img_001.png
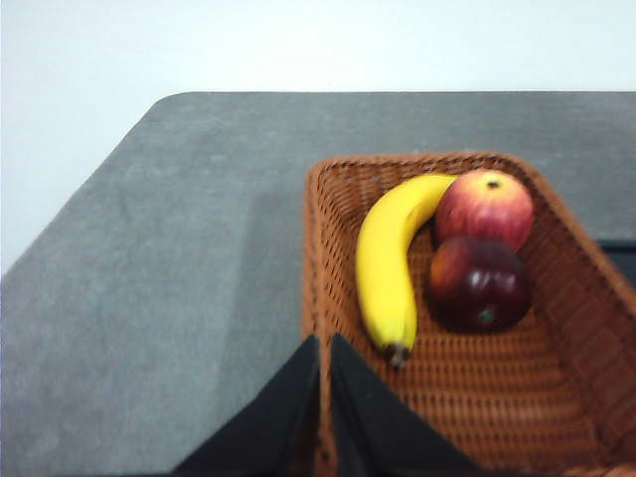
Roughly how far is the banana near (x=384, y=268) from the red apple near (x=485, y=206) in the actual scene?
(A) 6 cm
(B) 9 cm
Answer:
B
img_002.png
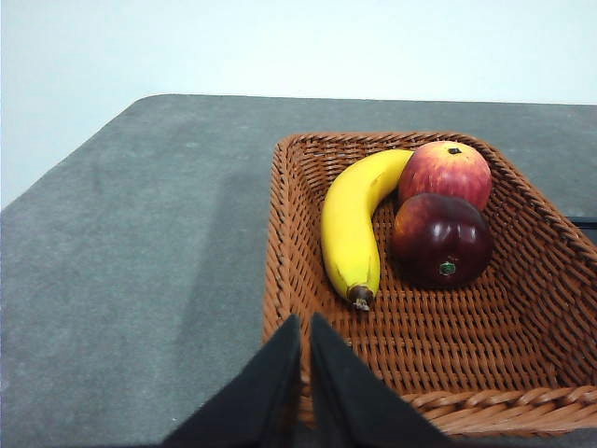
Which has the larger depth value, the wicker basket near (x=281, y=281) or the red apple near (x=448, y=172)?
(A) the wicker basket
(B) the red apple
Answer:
B
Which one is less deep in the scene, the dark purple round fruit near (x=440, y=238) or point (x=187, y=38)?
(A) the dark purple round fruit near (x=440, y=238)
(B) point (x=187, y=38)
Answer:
A
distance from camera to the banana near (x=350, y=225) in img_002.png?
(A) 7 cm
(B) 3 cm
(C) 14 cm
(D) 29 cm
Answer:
D
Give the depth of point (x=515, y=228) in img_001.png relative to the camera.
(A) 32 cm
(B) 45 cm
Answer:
A
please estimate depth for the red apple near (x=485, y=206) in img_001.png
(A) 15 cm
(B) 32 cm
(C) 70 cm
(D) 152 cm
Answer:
B
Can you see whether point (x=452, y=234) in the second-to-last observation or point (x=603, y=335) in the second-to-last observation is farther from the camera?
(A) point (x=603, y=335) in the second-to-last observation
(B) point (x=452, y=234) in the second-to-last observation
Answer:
B
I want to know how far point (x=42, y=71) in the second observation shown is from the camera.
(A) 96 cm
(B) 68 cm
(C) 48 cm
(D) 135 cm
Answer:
B
